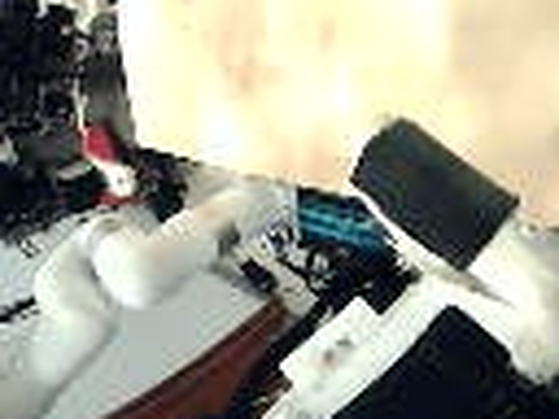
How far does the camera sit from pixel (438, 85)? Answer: About 12.7 inches.
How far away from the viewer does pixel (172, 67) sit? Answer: It's 23.6 inches away.
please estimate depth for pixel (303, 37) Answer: It's about 15.5 inches away.
